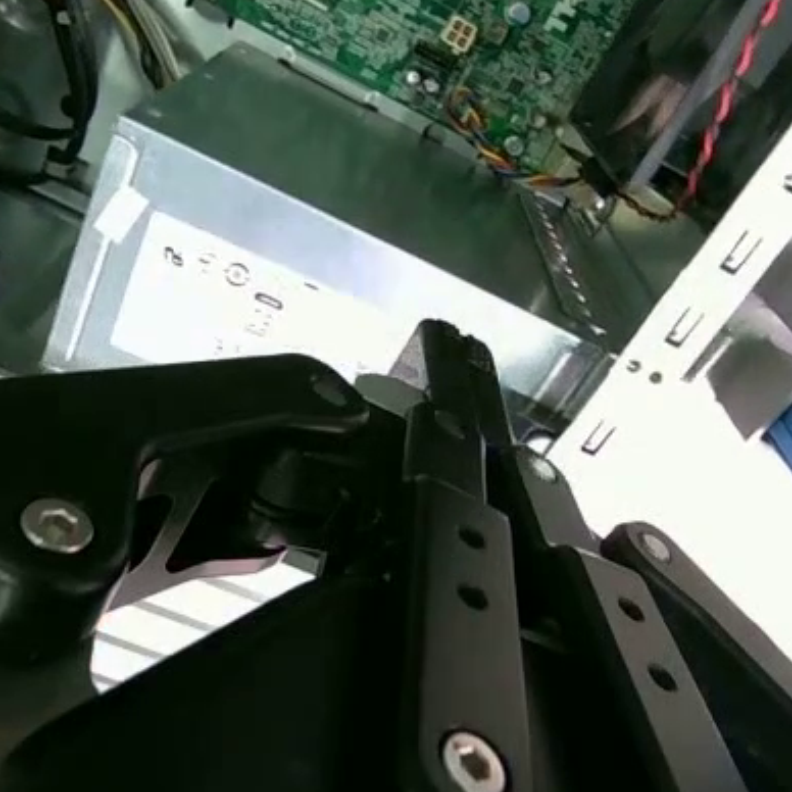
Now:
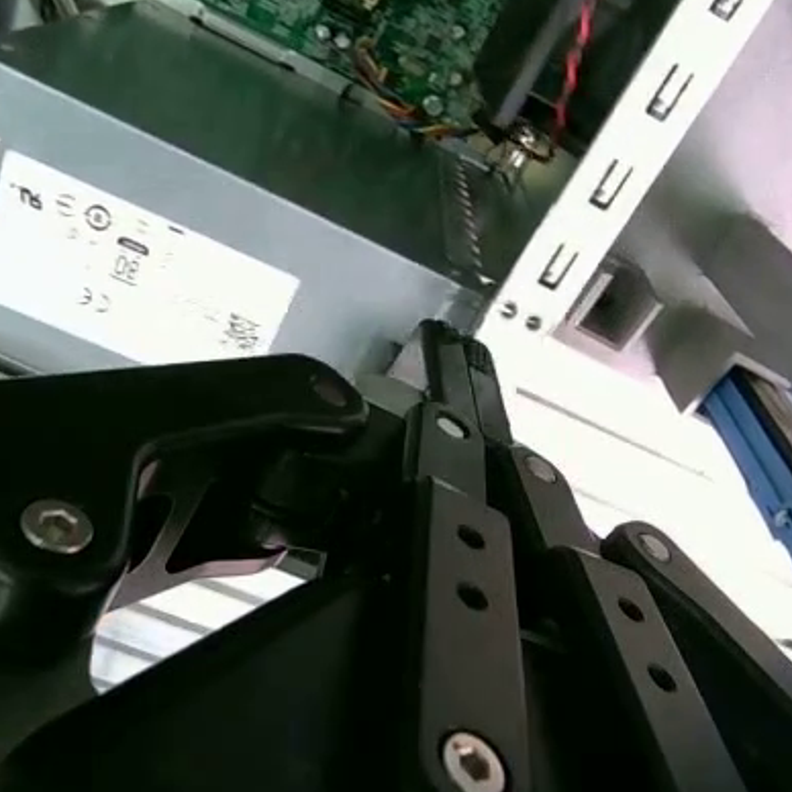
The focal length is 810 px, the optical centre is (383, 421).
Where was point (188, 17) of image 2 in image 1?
[276, 59]
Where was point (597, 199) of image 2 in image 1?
[726, 264]
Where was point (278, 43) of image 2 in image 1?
[364, 85]
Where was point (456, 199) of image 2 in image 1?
[548, 242]
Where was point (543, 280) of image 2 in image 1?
[669, 339]
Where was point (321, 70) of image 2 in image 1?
[405, 111]
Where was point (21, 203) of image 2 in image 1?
[163, 260]
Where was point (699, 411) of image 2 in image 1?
[764, 439]
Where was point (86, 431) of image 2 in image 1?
on the gripper
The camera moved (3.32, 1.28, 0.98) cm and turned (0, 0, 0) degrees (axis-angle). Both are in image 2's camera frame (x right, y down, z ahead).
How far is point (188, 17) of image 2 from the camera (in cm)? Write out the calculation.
In image 1: (276, 59)
Lens distortion: small
Without the rotation = (276, 59) rotated by (0, 0, 0) degrees = (276, 59)
Parallax in x = 276 - 188 = 88 px
Pixels from centre = 276 - 383 = -107 px
Depth = (focal length × move right - pixels from centre × move ahead) / parallax = (810 × 3.32 - (-107) × 0.98) / 88 = (2689.2 - (-104.86)) / 88 = 2794.06 / 88 = 31.8 cm
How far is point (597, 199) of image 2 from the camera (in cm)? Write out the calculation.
In image 1: (726, 264)
Lens distortion: small
Without the rotation = (726, 264) rotated by (0, 0, 0) degrees = (726, 264)
Parallax in x = 726 - 597 = 129 px
Pixels from centre = 726 - 383 = 343 px
Depth = (focal length × move right - pixels from centre × move ahead) / parallax = (810 × 3.32 - 343 × 0.98) / 129 = (2689.2 - 336.14) / 129 = 2353.06 / 129 = 18.2 cm
